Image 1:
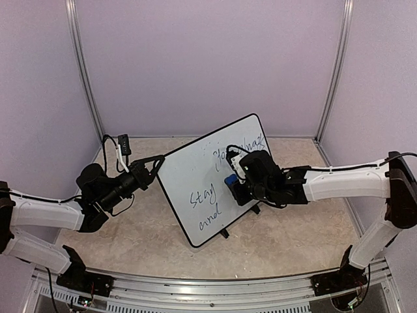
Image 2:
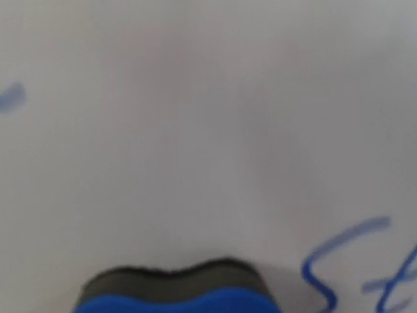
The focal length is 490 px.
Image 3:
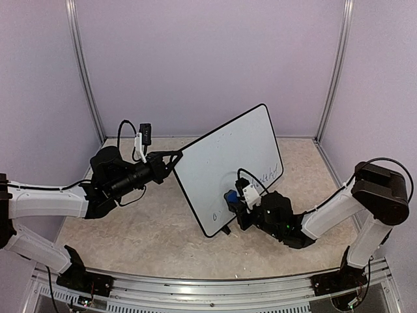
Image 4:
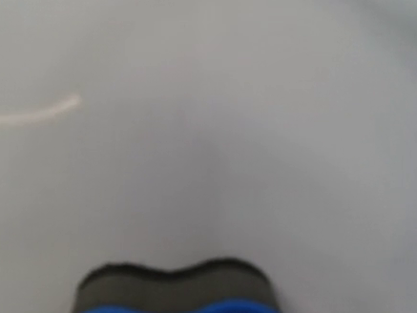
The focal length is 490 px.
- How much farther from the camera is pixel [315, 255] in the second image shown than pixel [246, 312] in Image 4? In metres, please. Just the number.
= 0.024
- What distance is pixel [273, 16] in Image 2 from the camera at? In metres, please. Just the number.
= 0.087
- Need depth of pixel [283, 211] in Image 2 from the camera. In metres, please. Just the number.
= 0.100
